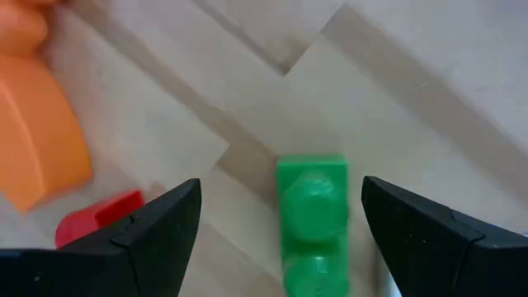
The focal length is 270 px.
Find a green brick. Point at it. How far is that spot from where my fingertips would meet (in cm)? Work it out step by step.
Where the fingertips would meet: at (289, 193), depth: about 10.9 cm
Green brick: at (312, 216), depth: about 10.2 cm
Ahead = object depth - fingertip depth = 10.2 - 10.9 = -0.7 cm
Right of the fingertips: about 0.8 cm
Down from the fingertips: about 0.8 cm
Straight-line distance = sqrt(ahead^2 + right^2 + down^2) = sqrt((-0.7)^2 + 0.8^2 + 0.8^2) = 1.3 cm
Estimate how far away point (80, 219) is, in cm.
12.3
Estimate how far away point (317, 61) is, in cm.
12.6
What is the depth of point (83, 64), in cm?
14.3
